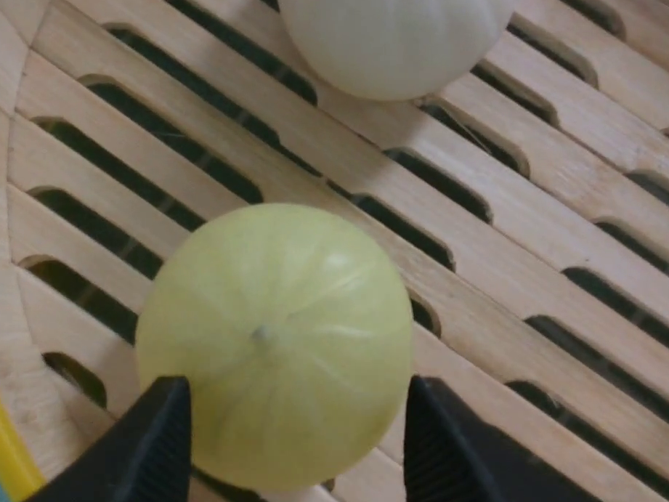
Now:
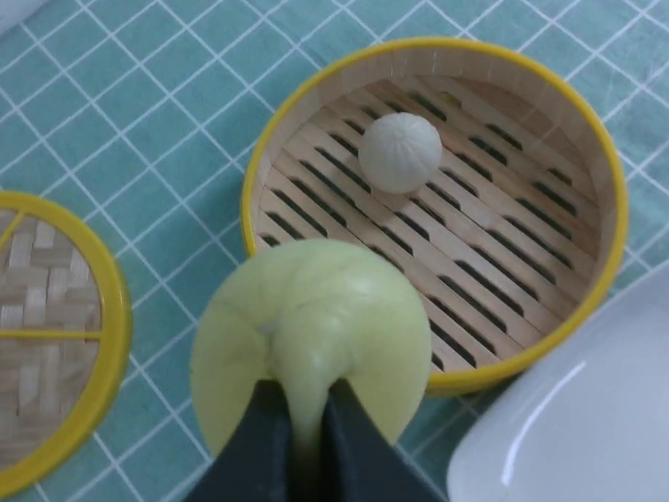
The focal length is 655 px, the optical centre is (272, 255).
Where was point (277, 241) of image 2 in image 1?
[74, 274]
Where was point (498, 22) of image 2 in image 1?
out of view
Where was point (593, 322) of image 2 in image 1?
out of view
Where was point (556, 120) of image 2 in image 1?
out of view
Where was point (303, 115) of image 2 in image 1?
out of view
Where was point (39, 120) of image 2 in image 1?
out of view
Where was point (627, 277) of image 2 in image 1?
out of view
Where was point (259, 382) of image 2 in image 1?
on the gripper
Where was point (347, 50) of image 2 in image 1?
out of view
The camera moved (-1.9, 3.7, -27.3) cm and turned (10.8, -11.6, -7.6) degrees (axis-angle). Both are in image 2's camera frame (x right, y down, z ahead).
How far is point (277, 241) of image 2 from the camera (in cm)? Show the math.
In image 1: (74, 274)
Lens distortion: small
Without the rotation = (74, 274) rotated by (-10.8, 11.6, 7.6) degrees = (201, 379)
Parallax in y = 379 - 241 = 138 px
Pixels from centre = 379 - 255 = 124 px
Depth = (focal length × move down - pixels from centre × move ahead) / parallax = (655 × 3.7 - 124 × (-27.3)) / 138 = (2423.5 - (-3385.2)) / 138 = 5808.7 / 138 = 42.1 cm
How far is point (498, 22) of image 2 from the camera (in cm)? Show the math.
In image 1: out of view, so can't triangulate
Depth by eye ≈ 49.1 cm
